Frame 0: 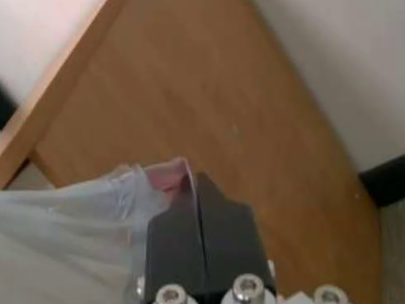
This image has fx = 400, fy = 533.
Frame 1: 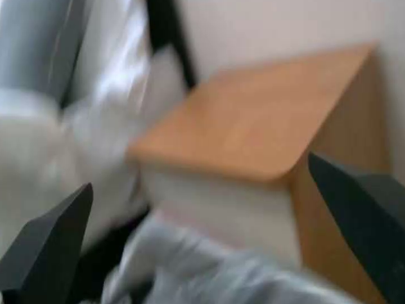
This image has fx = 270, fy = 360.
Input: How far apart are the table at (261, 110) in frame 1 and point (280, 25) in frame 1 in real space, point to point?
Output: About 20.3 centimeters.
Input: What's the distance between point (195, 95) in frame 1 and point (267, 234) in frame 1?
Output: About 41.6 centimeters.
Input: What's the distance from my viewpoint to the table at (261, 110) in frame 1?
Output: About 48.0 centimeters.
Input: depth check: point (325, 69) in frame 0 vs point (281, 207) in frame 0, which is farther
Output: Point (325, 69) in frame 0.
